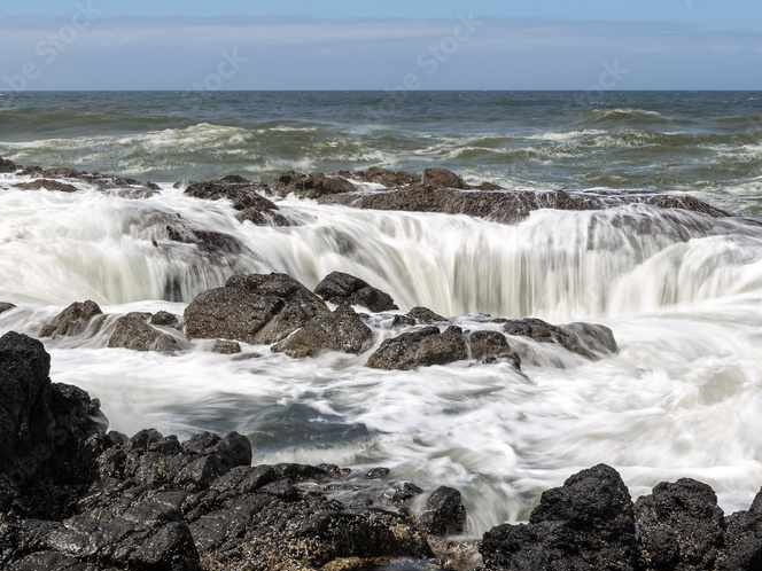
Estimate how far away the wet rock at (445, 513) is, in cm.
473.0
